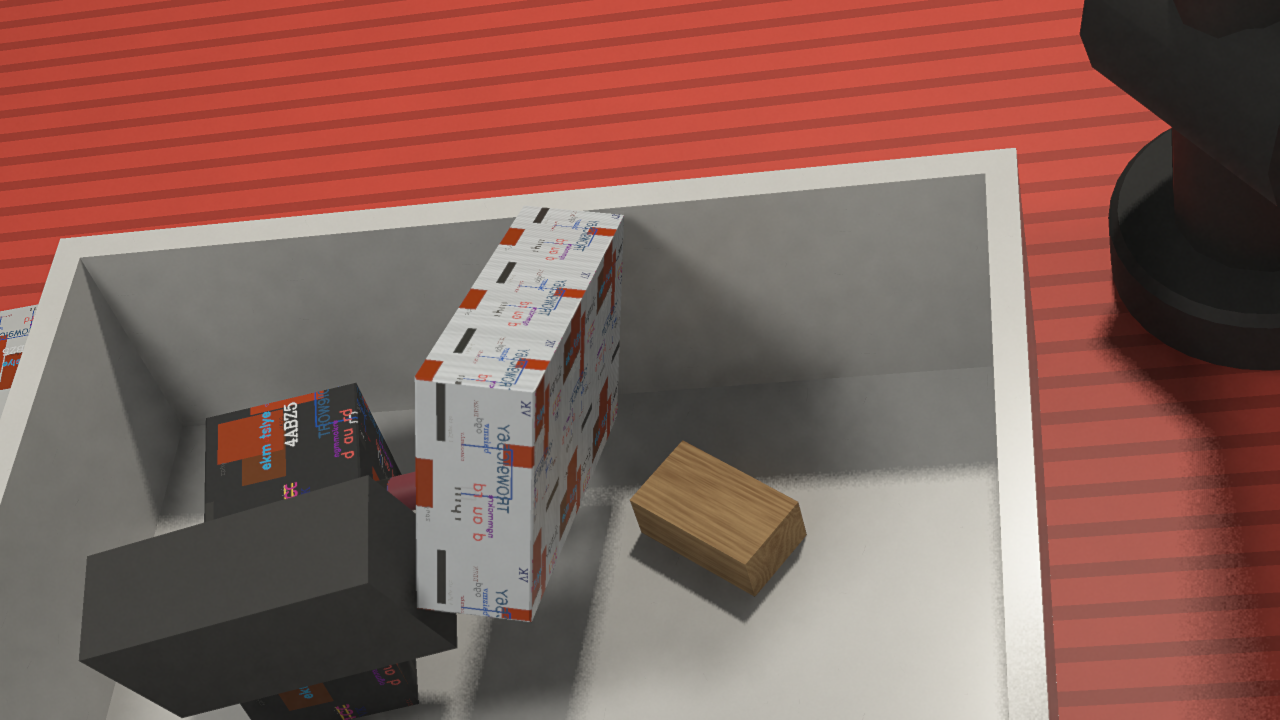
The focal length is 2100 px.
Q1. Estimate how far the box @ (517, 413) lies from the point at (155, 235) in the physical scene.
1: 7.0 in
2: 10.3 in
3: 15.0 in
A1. 2

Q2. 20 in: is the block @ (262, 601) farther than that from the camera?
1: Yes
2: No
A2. 1

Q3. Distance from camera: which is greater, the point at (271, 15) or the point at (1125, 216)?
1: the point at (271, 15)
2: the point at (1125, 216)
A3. 1

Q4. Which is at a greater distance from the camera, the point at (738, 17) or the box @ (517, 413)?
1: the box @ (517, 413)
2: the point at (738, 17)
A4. 2

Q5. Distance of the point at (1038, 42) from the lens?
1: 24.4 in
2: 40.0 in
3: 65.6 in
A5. 2

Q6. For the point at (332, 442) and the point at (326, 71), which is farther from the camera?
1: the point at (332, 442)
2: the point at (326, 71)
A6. 2

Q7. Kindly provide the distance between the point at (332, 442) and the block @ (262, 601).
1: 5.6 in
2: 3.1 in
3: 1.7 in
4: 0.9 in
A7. 1

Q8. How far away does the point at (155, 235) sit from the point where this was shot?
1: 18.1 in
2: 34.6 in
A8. 2

